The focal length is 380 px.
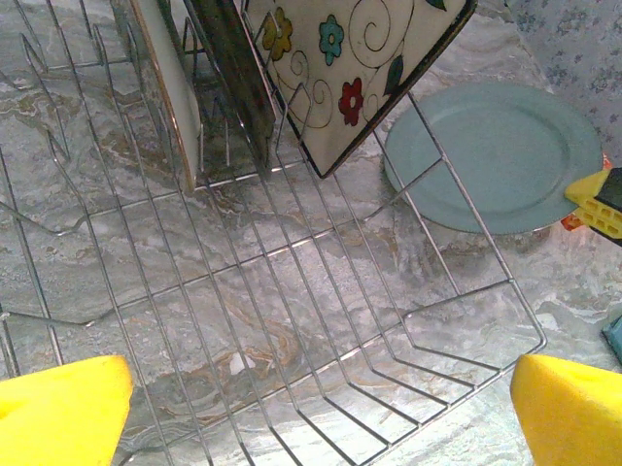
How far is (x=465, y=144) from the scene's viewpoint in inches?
17.71

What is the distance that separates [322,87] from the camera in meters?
0.35

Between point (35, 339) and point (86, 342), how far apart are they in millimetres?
36

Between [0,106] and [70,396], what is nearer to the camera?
[70,396]

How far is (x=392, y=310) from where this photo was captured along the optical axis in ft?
1.30

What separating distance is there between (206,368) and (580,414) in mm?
305

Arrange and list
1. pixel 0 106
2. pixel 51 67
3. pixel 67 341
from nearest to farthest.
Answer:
pixel 67 341 < pixel 0 106 < pixel 51 67

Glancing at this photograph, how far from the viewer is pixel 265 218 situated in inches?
15.11

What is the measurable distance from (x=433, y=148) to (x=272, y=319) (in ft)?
0.91

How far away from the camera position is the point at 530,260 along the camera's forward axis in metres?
0.47

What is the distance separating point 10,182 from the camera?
1.057ft

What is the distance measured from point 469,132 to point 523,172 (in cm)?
8.1

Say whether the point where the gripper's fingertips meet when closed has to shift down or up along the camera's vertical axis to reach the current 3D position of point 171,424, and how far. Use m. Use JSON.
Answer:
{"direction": "down", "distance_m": 0.119}

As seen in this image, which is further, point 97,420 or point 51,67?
point 51,67

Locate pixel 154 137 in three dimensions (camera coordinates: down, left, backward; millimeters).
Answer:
(-95, 159, -374)

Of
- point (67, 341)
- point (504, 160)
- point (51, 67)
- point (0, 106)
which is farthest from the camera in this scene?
point (504, 160)

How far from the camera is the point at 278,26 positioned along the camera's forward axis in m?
0.38

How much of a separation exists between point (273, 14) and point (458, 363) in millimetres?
406

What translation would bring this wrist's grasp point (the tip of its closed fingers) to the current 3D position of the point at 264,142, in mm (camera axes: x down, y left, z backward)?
(-103, 39, -191)

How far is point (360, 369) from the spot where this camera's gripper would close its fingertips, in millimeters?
293

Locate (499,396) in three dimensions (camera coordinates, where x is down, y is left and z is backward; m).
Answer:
(0.174, -0.195, -0.403)

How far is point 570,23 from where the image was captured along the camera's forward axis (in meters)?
0.62

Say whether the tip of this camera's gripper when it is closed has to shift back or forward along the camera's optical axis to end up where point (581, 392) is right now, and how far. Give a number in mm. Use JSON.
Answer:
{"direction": "back", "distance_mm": 23}

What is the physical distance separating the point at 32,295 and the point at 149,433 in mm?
145

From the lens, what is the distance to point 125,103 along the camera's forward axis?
376mm

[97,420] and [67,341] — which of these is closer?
[97,420]

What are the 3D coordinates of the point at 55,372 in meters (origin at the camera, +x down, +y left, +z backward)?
(0.030, 0.056, -0.081)
